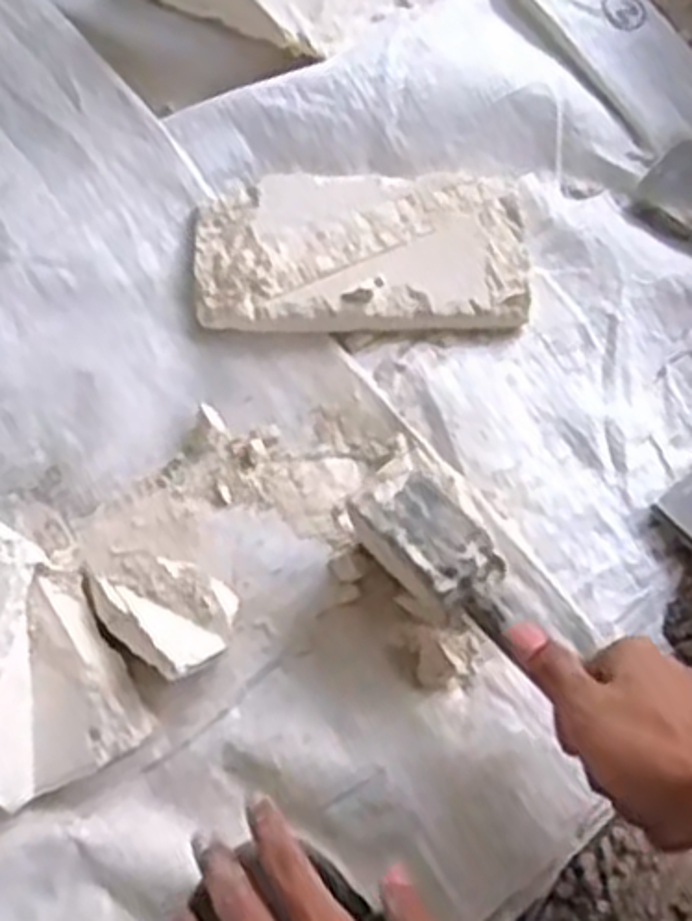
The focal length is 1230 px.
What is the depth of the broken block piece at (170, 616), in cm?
65.3
